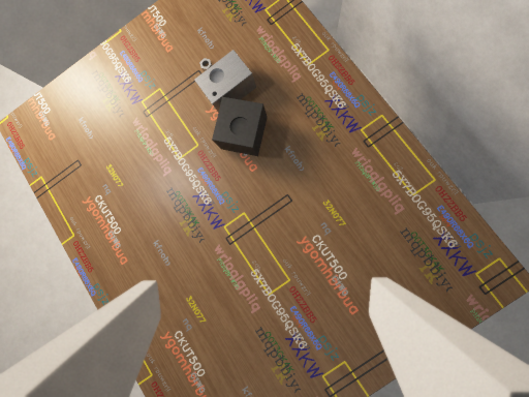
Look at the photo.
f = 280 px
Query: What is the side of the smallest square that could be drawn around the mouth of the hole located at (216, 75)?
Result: 2.6 centimeters
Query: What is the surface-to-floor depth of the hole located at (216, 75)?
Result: 0.8 centimeters
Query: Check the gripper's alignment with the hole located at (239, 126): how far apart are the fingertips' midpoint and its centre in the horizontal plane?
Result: 20.2 centimeters
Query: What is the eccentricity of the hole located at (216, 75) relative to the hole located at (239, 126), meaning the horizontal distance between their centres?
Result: 10.0 centimeters
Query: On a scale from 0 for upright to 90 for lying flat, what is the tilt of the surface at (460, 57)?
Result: 0°
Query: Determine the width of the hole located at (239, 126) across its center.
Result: 3.1 centimeters
